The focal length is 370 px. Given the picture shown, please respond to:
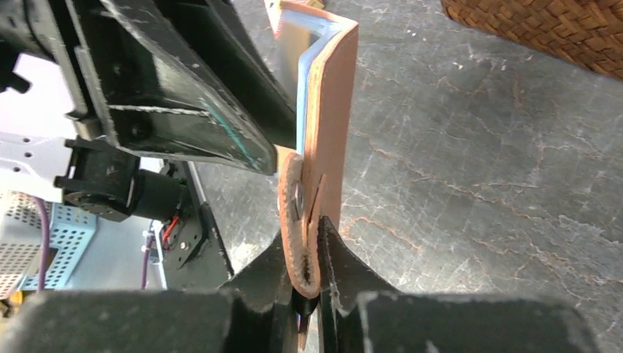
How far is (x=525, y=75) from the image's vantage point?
0.234m

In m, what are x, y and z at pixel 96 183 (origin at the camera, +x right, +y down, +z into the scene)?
(-0.238, 0.008, 0.411)

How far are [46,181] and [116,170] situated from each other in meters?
0.068

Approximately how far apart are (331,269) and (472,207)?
0.174m

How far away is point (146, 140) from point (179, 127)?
0.77 inches

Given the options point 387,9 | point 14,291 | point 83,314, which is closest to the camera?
point 83,314

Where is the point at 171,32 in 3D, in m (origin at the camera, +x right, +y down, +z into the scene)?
(-0.057, -0.058, 0.151)

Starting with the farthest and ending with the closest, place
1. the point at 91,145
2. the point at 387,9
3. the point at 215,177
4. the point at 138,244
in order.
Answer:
the point at 138,244
the point at 215,177
the point at 91,145
the point at 387,9

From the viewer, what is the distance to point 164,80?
0.164 meters

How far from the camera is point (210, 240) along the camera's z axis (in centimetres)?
44.5

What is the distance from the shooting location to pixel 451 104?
266 mm

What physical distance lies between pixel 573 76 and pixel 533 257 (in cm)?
10.7

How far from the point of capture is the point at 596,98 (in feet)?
0.663

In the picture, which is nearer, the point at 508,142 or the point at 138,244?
the point at 508,142

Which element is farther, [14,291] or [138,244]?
[14,291]

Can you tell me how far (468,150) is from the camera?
0.247 meters

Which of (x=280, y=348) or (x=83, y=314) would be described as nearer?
(x=83, y=314)

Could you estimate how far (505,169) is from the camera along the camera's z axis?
0.742 ft

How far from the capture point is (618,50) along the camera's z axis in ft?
0.544

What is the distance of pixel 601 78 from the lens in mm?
203

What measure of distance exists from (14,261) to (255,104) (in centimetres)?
78.3

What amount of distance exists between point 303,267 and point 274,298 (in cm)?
2.1

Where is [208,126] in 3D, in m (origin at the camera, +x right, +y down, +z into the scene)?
(-0.046, -0.022, 0.166)
